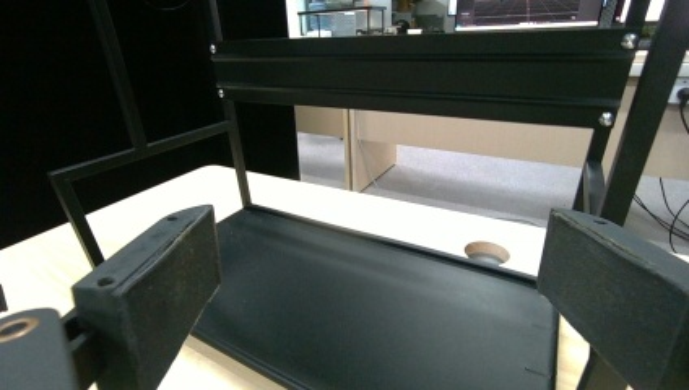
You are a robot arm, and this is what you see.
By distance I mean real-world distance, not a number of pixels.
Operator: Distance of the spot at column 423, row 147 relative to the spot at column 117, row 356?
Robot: Approximately 163.5 centimeters.
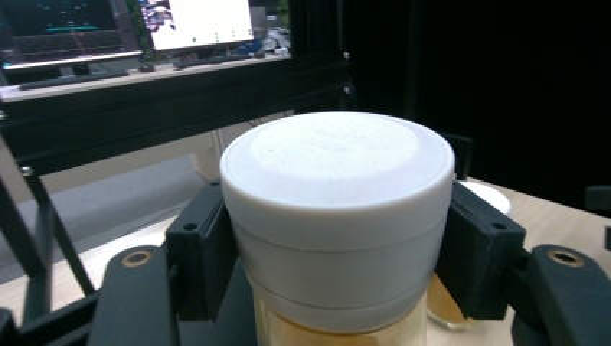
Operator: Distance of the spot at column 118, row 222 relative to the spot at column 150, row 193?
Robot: Approximately 30.4 centimeters.
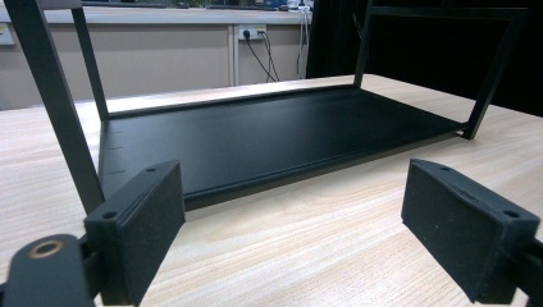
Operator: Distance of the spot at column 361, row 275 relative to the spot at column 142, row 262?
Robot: Approximately 14.7 centimeters.
